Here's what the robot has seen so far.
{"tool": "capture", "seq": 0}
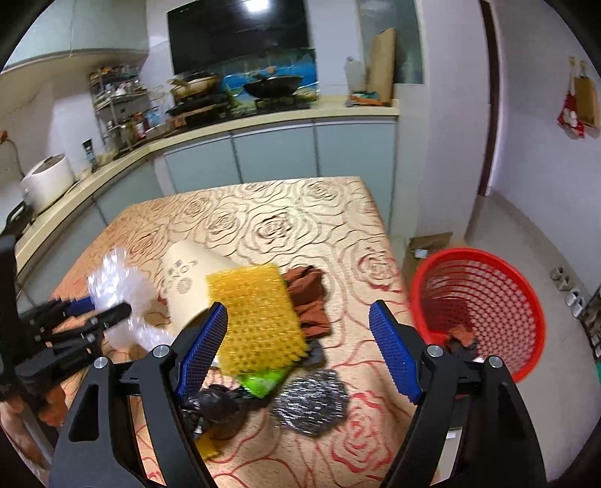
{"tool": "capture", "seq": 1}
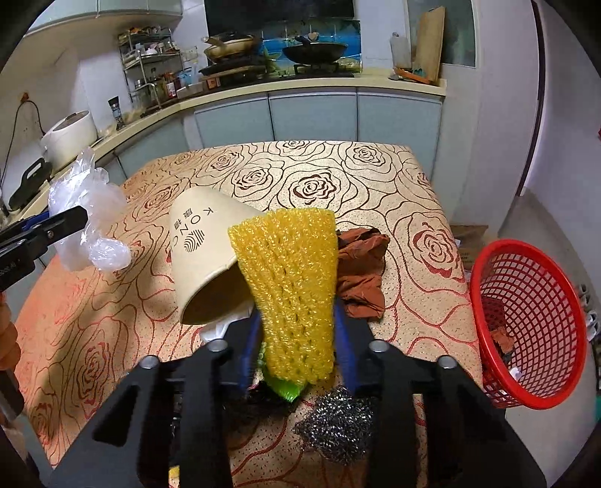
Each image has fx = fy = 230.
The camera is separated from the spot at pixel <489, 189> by 26.4 inches.
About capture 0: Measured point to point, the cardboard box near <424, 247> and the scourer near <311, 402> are 40.3 inches apart.
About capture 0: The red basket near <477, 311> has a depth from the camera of 11.4 inches.
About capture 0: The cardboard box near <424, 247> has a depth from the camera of 37.9 inches.
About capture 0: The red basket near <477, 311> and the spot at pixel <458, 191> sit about 28.7 inches from each other.
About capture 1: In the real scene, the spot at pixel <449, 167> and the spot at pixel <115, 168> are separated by 49.7 inches, point to point.
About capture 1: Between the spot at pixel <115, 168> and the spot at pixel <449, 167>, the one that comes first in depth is the spot at pixel <115, 168>.
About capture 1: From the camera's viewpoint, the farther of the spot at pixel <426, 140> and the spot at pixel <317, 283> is the spot at pixel <426, 140>.
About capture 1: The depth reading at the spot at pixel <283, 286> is 4.0 inches.
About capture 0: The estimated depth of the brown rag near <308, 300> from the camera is 8.4 inches.
